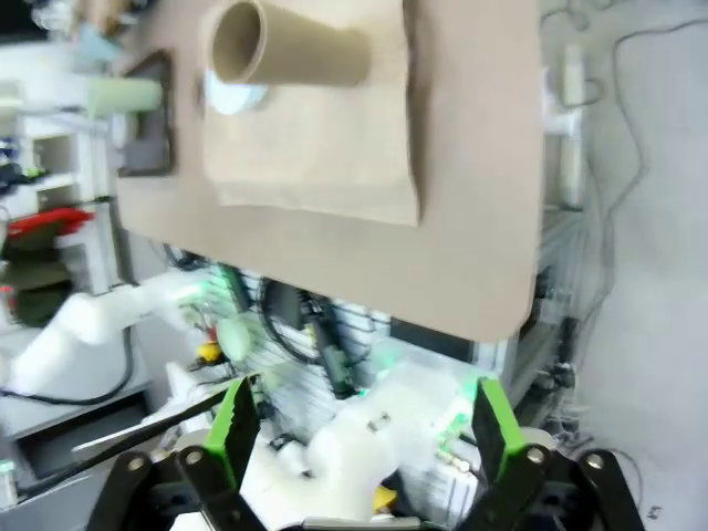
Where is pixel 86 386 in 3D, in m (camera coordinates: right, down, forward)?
(-3.065, 1.256, 3.673)

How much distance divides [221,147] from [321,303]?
1.137ft

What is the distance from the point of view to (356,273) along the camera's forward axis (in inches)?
20.16

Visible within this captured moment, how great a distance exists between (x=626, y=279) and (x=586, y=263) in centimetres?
14.1

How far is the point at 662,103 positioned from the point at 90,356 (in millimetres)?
4998

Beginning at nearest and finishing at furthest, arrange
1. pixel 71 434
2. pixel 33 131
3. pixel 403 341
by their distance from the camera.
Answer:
pixel 403 341 → pixel 33 131 → pixel 71 434

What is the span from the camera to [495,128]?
1.142 ft

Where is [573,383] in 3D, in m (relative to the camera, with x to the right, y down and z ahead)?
(0.694, 0.351, 1.142)

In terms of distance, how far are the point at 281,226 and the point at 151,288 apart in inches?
25.20

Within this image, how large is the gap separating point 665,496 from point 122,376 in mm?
4918

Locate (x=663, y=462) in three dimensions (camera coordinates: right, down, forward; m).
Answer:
(1.076, 0.665, 1.014)

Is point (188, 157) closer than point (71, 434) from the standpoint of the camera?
Yes

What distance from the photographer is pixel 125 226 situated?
1.070 meters

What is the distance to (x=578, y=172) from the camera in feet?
3.345

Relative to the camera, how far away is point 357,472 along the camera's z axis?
47.0 centimetres

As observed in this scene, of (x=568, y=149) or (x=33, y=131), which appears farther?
(x=33, y=131)

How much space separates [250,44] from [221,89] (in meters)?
0.176

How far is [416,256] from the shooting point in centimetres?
44.6

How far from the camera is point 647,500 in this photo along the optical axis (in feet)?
3.486

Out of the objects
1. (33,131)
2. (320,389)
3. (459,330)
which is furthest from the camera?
(33,131)

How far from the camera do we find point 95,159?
3.590 meters

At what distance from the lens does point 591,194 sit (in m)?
1.062

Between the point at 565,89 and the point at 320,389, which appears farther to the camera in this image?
the point at 565,89
